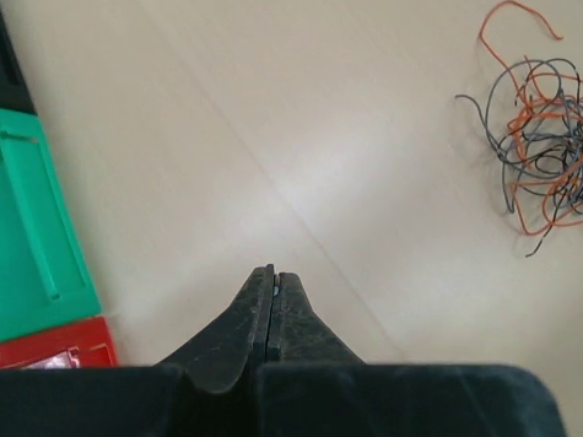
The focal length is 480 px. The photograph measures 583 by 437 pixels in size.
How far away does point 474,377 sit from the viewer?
0.110 ft

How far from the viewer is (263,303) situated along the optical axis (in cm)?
11.1

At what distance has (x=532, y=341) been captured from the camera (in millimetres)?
359

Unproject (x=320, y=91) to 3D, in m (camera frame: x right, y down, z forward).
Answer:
(0.022, -0.095, 0.362)

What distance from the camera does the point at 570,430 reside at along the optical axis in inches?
13.83

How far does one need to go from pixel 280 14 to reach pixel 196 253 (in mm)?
194

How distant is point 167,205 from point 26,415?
29.2cm

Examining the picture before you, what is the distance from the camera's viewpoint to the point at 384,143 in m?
0.366

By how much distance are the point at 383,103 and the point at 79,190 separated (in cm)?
22.8

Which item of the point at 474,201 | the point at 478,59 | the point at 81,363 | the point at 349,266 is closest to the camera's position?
the point at 81,363

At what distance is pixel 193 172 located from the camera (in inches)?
12.80

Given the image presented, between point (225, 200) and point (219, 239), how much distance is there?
0.027 metres

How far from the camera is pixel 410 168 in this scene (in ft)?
1.202

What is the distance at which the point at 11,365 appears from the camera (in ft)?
0.697

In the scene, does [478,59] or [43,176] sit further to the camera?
[478,59]

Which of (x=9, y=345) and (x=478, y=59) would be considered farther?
(x=478, y=59)

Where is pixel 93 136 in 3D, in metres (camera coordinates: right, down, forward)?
(-0.129, -0.053, 0.314)

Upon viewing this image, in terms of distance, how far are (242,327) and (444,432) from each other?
0.068 metres

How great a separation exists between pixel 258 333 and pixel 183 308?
0.223 meters

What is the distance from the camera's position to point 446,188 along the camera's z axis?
370 mm

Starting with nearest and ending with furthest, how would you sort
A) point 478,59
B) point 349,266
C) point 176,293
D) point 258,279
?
1. point 258,279
2. point 176,293
3. point 349,266
4. point 478,59

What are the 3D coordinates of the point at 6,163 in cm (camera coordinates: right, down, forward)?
(-15.1, -2.9, 25.4)

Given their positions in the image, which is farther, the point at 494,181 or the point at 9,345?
the point at 494,181
